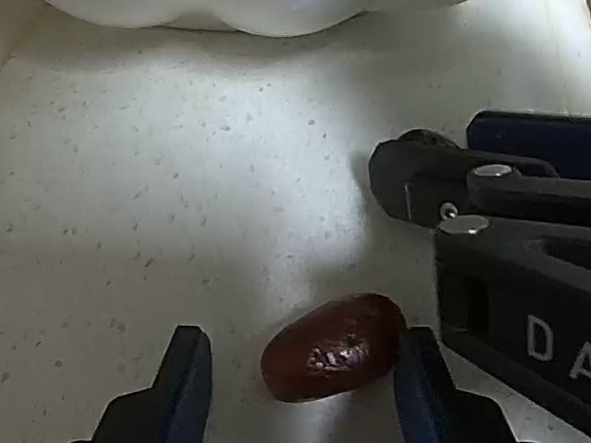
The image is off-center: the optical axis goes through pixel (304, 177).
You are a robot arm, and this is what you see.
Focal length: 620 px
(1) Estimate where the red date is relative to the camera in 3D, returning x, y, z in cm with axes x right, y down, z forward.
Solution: (0.6, 3.4, 11.9)
